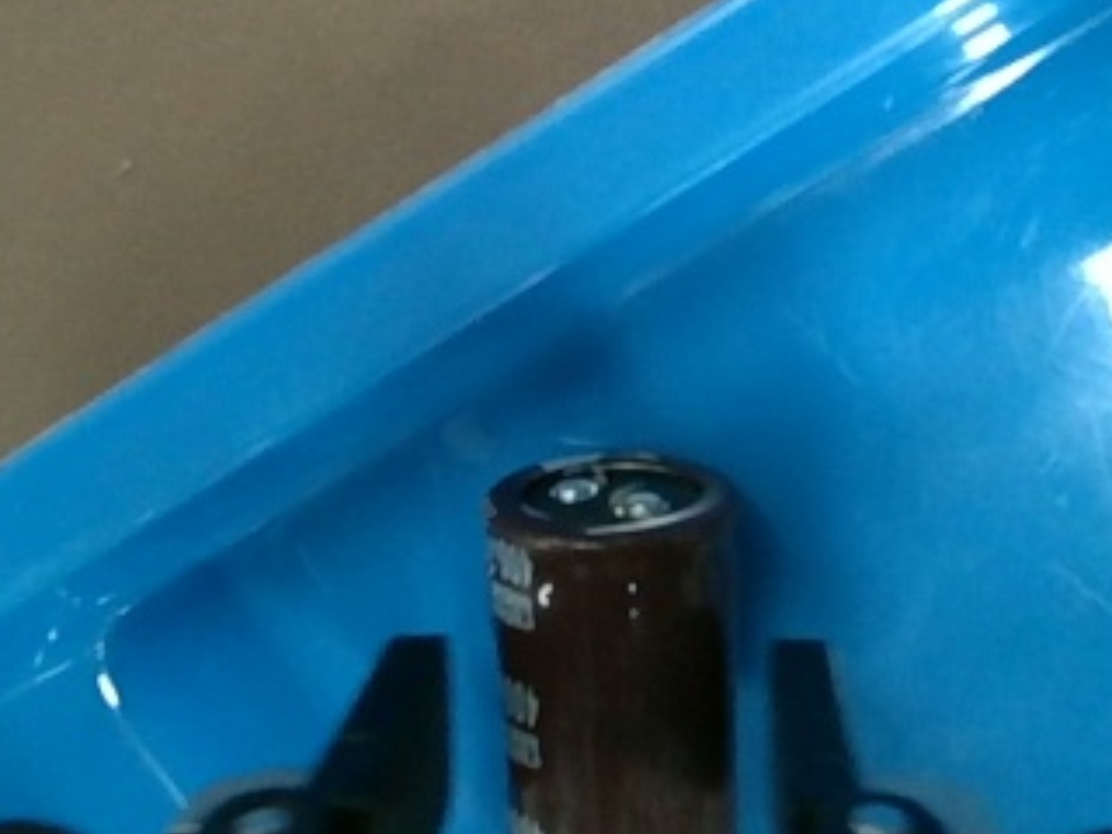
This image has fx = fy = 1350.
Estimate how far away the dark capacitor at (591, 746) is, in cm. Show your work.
True span ≈ 2.6 cm
Edges: (505, 748), (734, 744)
Span in pixels = √((734 - 505)² + (748 - 744)²) = 229 px
Distance = focal length · true span / span in pixels = 1350 · 2.6 / 229 = 15.3 cm
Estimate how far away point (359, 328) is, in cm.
14.0
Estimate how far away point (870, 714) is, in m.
0.177
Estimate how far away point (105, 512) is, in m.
0.145
